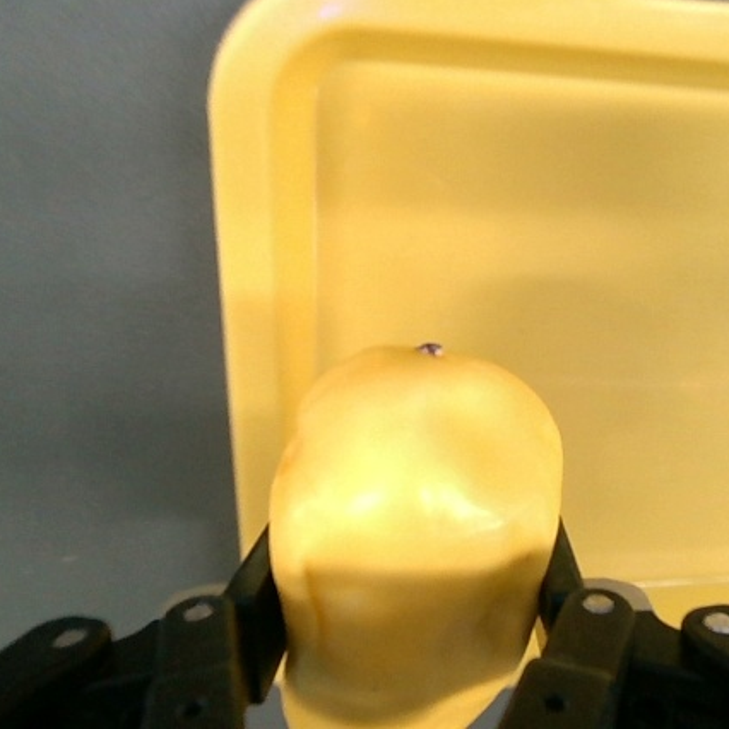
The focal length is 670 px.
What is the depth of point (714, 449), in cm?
27.2
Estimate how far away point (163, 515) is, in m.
0.250
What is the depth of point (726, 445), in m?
0.272
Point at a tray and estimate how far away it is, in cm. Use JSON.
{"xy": [591, 17], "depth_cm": 16.9}
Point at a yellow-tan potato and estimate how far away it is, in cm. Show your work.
Pixel: (420, 524)
Edges: (267, 537), (557, 537)
Apparent size = 557 - 267 = 290 px
True size ~ 5.7 cm
Depth = focal length * true size / apparent size = 670 * 5.7 / 290 = 13.2 cm
